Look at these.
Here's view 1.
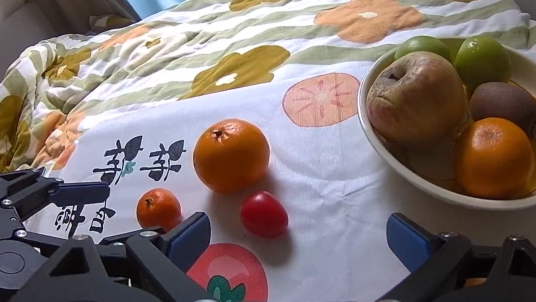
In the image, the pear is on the right.
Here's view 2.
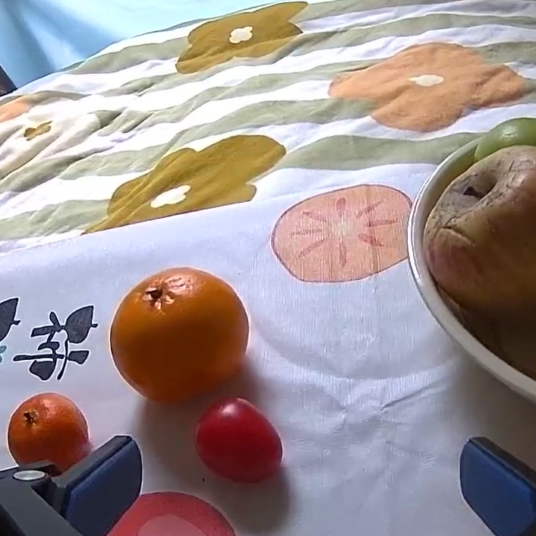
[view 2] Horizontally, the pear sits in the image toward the right.
